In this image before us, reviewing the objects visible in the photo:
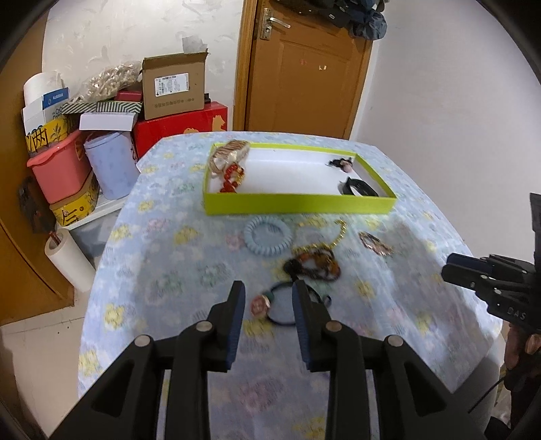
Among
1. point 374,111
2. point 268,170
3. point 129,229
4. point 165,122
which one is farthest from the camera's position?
point 374,111

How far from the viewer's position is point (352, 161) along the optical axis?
38.3 centimetres

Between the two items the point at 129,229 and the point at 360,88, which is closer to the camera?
the point at 129,229

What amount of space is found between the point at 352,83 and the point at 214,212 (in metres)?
1.420

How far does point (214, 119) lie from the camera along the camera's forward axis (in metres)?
0.760

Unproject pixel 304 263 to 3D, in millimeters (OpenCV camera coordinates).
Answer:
(38, 33, 213)

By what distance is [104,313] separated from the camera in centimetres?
14.1

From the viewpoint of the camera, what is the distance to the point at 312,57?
82.1 centimetres

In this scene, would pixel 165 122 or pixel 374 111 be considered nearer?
pixel 165 122

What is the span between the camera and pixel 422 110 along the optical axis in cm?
84.6

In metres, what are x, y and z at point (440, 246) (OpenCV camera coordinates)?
(0.288, 0.025, 0.260)

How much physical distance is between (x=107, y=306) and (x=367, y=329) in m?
0.251

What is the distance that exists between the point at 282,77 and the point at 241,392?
117.7cm

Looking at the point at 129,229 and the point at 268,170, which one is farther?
the point at 268,170

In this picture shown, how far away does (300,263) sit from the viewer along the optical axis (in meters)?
0.205

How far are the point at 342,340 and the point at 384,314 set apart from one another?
14.8 cm

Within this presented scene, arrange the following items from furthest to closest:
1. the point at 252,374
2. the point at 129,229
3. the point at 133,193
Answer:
the point at 133,193, the point at 129,229, the point at 252,374

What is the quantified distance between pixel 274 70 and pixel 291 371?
113.8cm

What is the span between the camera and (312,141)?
0.472 meters

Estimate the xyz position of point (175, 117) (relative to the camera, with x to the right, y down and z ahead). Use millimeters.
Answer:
(-357, -442, 659)

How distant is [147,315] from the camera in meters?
0.152

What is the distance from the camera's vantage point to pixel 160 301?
16.4cm
